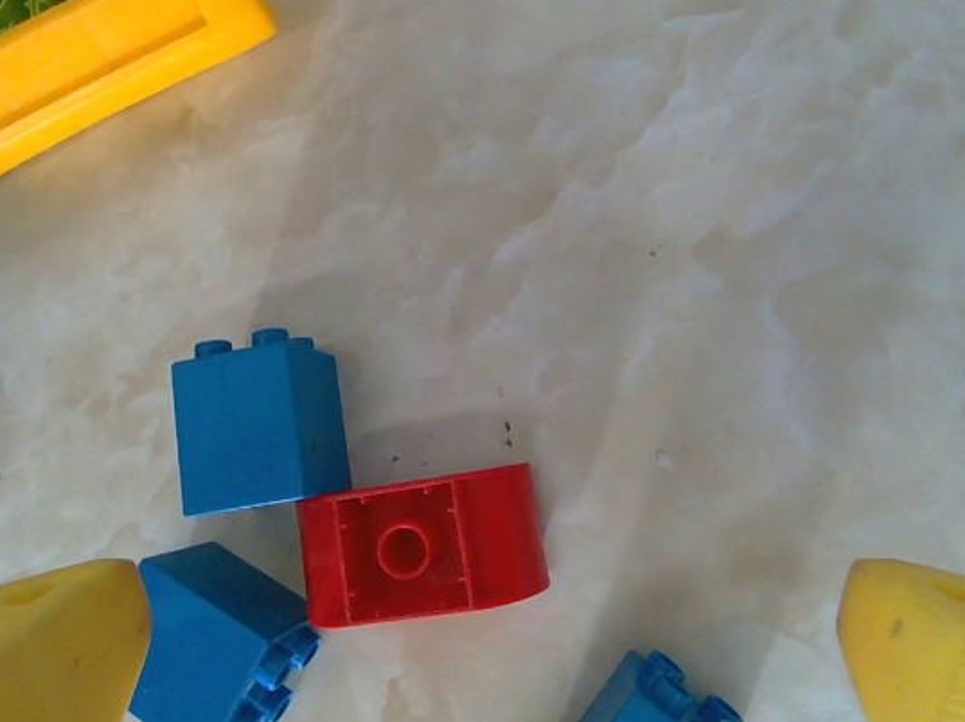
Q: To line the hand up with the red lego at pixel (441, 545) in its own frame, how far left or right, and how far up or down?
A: left: 1.2 cm / down: 4.8 cm
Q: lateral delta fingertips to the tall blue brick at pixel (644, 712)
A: right: 3.2 cm
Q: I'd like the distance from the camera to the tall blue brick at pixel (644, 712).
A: 14.8 cm
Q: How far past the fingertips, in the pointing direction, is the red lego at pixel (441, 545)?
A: 6.2 cm
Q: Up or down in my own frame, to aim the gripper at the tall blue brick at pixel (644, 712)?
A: down
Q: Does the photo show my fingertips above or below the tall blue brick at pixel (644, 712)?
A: above
